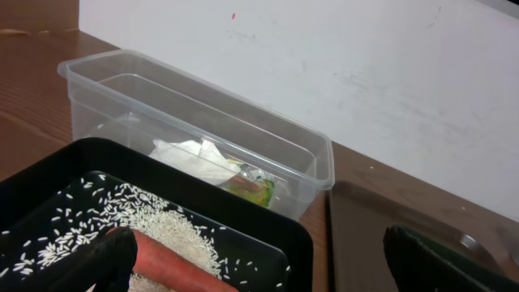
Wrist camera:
What lateral and vertical jog brings the TCP onto the line toward the carrot, in millimeters? A rough figure will do.
left by 81 millimetres, down by 108 millimetres
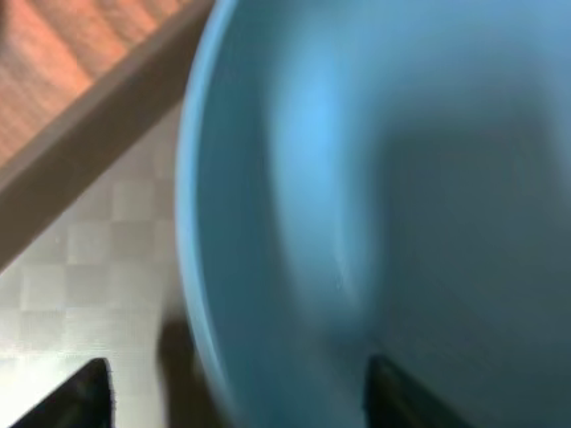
What lateral and vertical jog brings the TCP onto the line toward the blue plate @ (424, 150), in millimeters? A rough figure will do.
right by 56 millimetres, up by 40 millimetres
